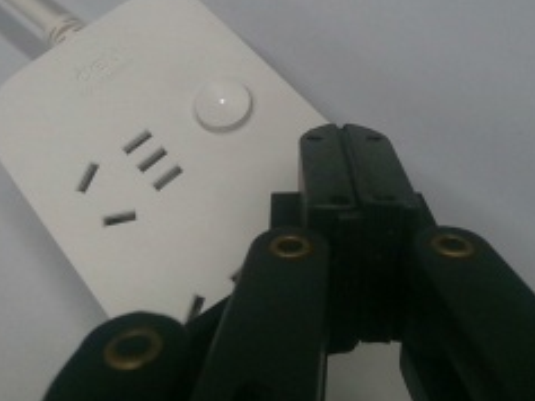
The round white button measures 1.4 cm across.
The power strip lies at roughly 12.3 cm from the camera.
